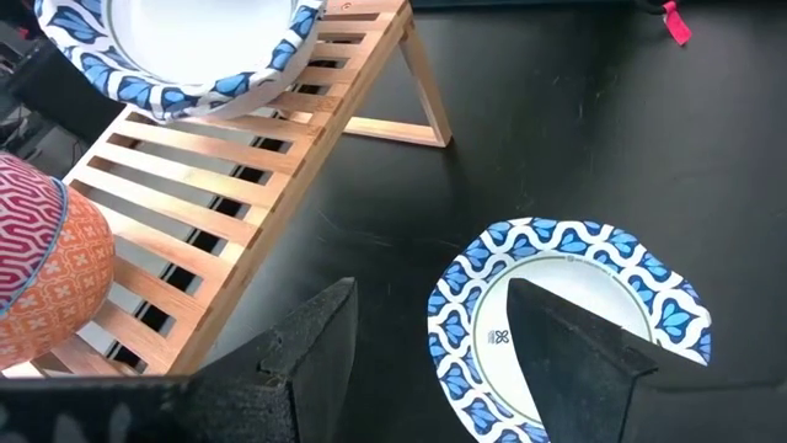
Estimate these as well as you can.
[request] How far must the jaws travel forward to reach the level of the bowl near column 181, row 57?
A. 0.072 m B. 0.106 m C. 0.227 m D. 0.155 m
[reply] C
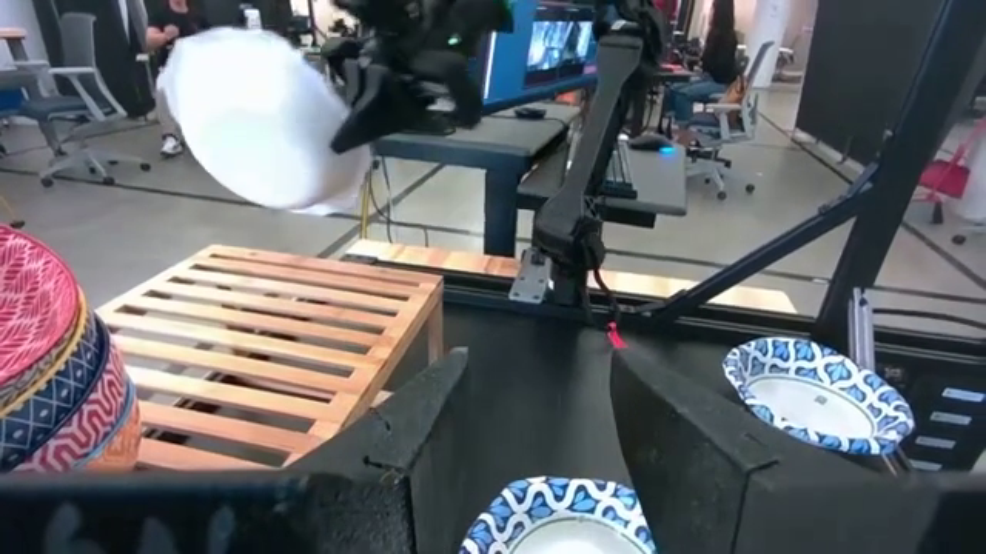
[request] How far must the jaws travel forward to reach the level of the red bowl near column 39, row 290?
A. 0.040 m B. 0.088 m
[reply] B
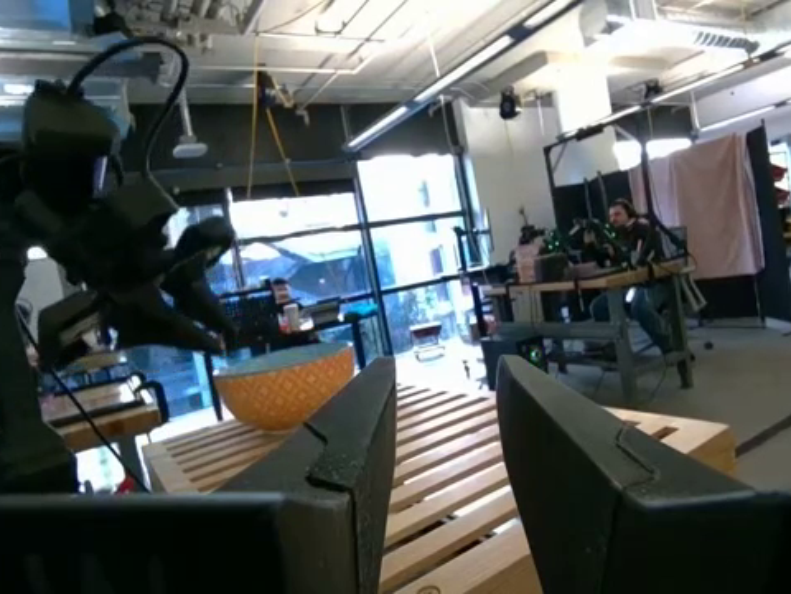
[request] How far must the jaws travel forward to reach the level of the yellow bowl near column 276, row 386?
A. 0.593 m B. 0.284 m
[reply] B
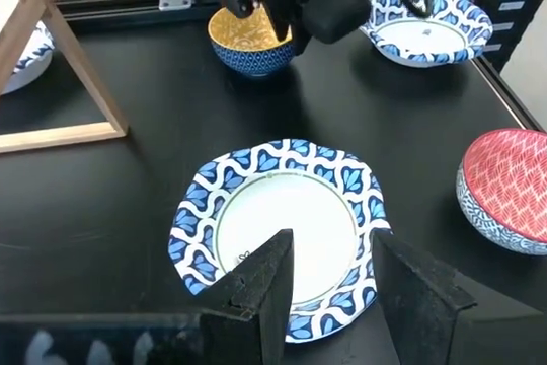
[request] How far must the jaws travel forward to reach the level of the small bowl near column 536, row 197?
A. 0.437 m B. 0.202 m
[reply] B
